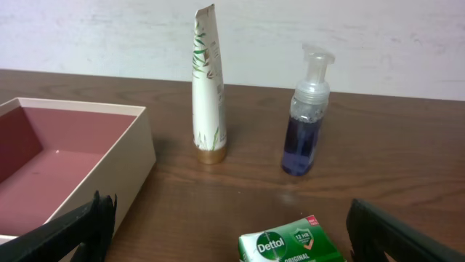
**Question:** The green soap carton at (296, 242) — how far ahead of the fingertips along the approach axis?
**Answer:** 6.9 cm

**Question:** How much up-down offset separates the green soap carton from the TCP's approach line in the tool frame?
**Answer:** down by 9.7 cm

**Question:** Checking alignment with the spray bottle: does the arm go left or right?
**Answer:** right

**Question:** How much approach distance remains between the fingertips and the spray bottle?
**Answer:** 20.5 cm

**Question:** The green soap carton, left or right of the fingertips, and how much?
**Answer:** right by 5.5 cm

